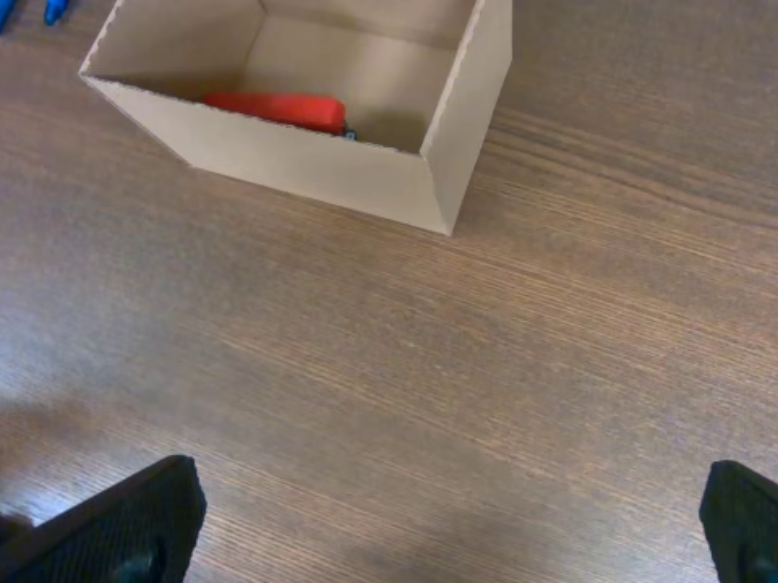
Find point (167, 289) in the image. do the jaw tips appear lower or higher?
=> Lower.
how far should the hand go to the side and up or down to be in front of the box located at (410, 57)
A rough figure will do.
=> Left 3 cm, up 7 cm.
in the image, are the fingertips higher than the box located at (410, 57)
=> No.
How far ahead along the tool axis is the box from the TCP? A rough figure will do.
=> 33 cm.
